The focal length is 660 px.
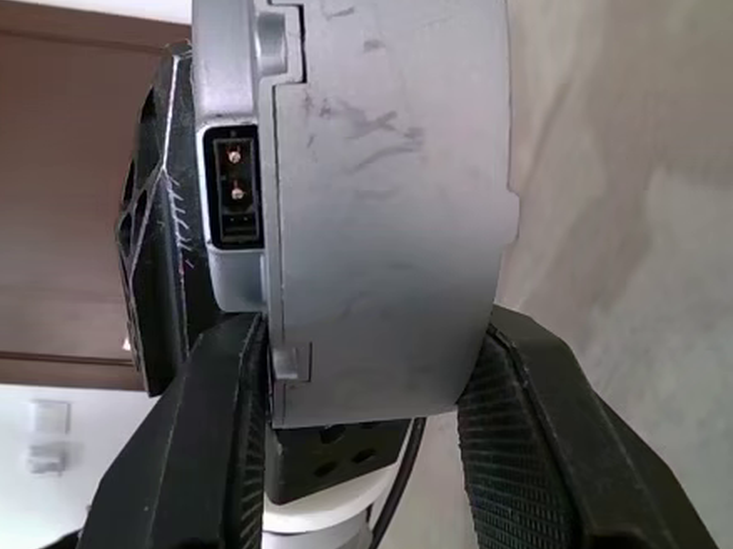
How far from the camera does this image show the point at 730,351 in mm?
192

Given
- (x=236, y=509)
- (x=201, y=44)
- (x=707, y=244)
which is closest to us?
(x=236, y=509)

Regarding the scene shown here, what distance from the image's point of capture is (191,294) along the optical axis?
3.75 inches

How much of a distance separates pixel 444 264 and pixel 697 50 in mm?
176

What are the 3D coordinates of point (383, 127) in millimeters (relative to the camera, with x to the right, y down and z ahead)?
(2, -16, 71)

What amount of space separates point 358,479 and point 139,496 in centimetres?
11.4

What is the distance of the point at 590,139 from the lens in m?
0.261

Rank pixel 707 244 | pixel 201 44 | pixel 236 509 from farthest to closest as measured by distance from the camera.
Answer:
pixel 707 244
pixel 201 44
pixel 236 509

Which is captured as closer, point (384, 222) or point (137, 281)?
point (384, 222)

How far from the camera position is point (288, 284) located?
0.075 m

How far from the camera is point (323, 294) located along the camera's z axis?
76 mm

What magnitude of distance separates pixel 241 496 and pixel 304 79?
44mm

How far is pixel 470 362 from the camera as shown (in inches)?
3.40

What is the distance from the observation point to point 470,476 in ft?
0.301

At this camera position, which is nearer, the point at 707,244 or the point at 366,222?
the point at 366,222

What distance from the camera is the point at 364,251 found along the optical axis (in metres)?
0.074

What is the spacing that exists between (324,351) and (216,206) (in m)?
0.024

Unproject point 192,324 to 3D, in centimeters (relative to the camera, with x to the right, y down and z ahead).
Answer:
(-2.6, 0.8, 9.7)

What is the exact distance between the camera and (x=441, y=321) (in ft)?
0.265

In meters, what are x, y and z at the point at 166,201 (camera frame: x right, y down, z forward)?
(-0.029, -0.011, 0.093)

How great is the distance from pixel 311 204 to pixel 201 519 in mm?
34

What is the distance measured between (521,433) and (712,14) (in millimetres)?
185

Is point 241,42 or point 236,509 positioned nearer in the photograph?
point 236,509
